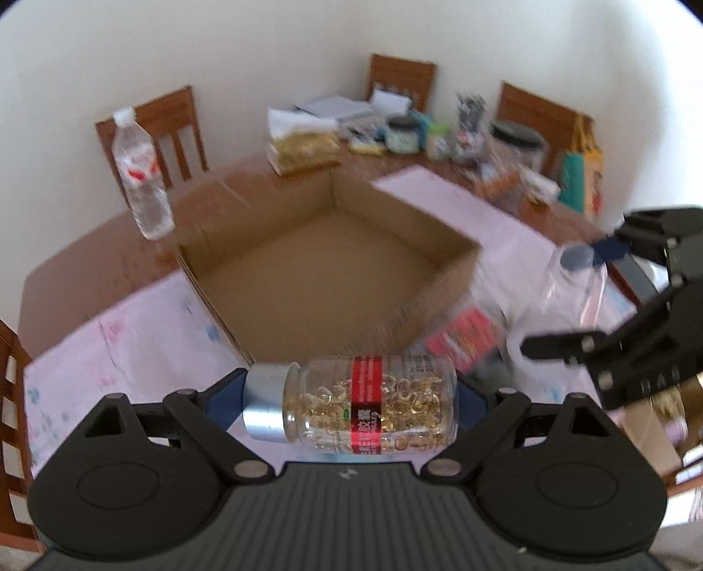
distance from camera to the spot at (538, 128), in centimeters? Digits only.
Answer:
91.3
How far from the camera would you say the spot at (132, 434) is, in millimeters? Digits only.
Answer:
63
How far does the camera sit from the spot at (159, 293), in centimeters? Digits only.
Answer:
37.5
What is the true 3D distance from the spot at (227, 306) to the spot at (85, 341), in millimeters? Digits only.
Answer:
211
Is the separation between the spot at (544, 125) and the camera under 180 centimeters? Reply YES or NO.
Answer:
YES
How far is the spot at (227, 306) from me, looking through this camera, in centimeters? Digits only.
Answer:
34.8
